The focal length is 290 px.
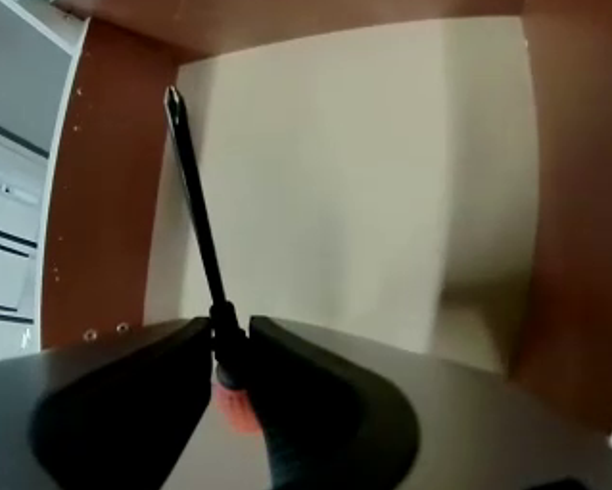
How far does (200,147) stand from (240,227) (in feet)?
0.237

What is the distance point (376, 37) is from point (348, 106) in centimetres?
4.9

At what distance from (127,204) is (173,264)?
0.059 metres

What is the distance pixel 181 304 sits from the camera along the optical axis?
0.210 m

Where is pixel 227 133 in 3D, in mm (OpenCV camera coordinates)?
(-55, -80, 191)

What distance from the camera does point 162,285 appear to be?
215 millimetres

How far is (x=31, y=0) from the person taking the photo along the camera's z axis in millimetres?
83

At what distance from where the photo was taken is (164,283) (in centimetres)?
21.4

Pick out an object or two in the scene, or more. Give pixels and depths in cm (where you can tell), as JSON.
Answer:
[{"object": "screwdriver", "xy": [200, 223]}, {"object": "cream floor", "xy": [359, 177], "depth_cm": 16.4}]

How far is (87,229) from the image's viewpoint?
0.532ft

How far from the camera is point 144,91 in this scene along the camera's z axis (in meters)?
0.175

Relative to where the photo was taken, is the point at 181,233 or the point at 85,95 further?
the point at 181,233

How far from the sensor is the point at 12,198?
633mm

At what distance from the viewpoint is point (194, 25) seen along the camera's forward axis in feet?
0.485

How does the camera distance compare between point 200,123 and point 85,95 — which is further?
point 200,123

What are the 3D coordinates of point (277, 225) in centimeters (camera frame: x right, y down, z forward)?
(-1.8, -1.2, 18.3)

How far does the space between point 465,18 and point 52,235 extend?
0.289 meters

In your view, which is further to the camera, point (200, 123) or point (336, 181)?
point (200, 123)
